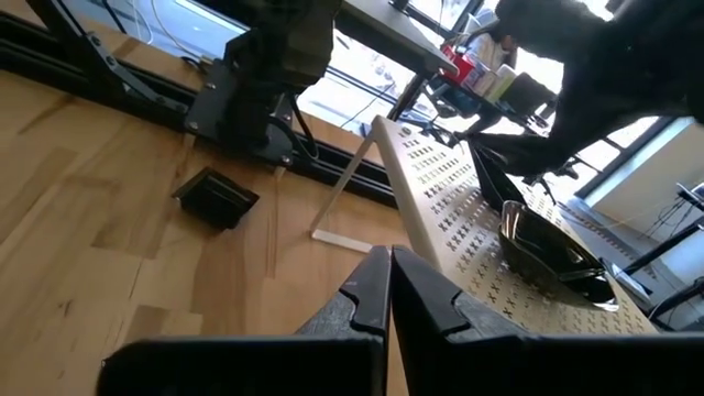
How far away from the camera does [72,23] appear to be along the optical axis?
322 millimetres

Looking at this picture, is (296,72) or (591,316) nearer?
(591,316)

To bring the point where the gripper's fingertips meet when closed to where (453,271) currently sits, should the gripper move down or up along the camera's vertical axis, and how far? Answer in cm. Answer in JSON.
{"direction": "down", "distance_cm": 2.1}

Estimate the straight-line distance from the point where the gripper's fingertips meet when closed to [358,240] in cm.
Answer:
31.9

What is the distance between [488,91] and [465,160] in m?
2.003

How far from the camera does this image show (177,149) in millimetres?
381

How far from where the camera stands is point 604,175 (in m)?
4.364

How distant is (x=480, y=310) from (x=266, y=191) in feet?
1.191

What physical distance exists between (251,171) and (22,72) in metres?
0.231

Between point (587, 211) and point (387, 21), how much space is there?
434.6 cm

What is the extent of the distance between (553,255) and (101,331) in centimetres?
29.6

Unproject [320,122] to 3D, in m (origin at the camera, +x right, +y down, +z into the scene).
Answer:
(-0.066, -0.128, 0.603)

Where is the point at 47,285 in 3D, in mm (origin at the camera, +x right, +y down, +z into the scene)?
(-201, 56, 226)

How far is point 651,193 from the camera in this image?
4.113 m

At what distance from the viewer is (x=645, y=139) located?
413.3cm

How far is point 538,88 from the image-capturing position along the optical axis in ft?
7.448

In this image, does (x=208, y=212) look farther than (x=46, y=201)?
Yes

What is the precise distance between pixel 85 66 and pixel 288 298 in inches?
11.81

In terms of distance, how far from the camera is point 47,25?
318 millimetres

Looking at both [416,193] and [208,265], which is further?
[208,265]

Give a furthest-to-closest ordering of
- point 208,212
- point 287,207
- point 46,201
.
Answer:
point 287,207, point 208,212, point 46,201

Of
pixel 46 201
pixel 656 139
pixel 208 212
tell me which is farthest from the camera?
pixel 656 139

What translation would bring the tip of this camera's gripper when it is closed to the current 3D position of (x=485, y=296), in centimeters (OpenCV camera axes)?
(5.7, 3.4, 8.0)

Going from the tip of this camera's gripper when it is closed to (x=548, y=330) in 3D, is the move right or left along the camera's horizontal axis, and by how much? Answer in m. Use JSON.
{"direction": "right", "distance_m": 0.094}

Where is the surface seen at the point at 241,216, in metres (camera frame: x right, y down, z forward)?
(-0.114, 0.017, 0.342)

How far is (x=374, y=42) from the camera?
2.745 feet

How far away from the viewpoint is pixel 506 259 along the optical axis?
22.5 centimetres
